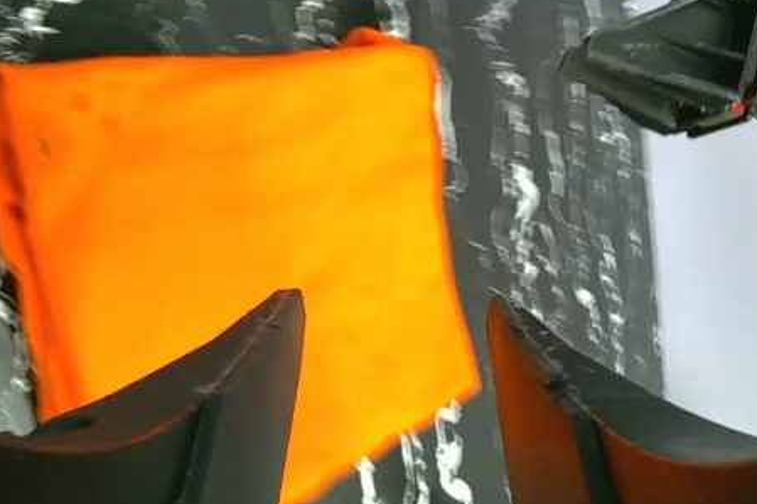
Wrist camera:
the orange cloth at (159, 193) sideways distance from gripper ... 9 cm left.
